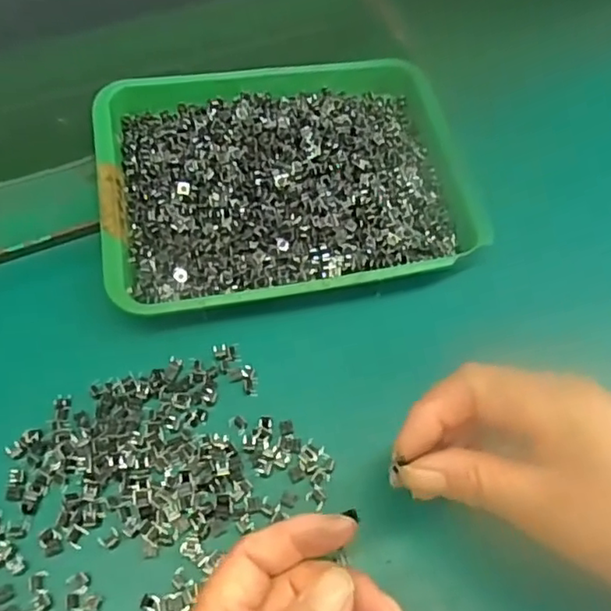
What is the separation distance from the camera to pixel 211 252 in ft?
1.12

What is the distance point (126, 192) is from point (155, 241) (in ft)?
0.14

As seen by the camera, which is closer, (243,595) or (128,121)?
(243,595)

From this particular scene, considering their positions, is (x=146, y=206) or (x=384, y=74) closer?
(x=146, y=206)

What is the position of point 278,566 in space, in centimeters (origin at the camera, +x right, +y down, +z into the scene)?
(-1.0, 9.9, 23.3)

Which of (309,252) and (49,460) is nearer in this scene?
(49,460)

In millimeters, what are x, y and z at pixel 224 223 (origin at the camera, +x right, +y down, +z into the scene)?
(-46, -47, 349)

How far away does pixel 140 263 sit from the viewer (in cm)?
34.2

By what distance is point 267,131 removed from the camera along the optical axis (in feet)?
1.24

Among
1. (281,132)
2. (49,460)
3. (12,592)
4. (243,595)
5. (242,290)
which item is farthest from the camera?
(281,132)

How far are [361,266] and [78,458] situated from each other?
17.5 centimetres

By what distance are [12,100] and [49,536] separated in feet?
1.62

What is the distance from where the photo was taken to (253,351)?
32.6cm

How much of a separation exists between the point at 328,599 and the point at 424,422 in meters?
0.07

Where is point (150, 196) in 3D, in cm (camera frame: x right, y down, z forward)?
(-8.9, -6.3, 35.5)

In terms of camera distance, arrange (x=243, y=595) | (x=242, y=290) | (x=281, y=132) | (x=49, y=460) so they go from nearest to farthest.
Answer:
1. (x=243, y=595)
2. (x=49, y=460)
3. (x=242, y=290)
4. (x=281, y=132)

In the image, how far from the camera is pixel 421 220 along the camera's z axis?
36.5cm

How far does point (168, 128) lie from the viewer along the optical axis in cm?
38.0

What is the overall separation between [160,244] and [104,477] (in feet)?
0.42

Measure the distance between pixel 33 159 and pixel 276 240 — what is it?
41.9cm

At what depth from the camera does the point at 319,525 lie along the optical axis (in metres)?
0.23

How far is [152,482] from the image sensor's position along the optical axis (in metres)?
0.28

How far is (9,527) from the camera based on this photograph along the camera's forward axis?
0.27 metres
